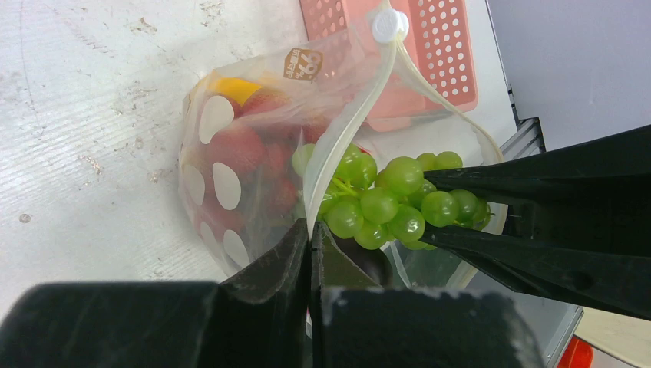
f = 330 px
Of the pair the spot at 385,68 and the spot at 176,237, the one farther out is the spot at 176,237.
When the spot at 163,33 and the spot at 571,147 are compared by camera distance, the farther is the spot at 163,33.
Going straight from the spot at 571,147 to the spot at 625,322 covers 2137 mm.
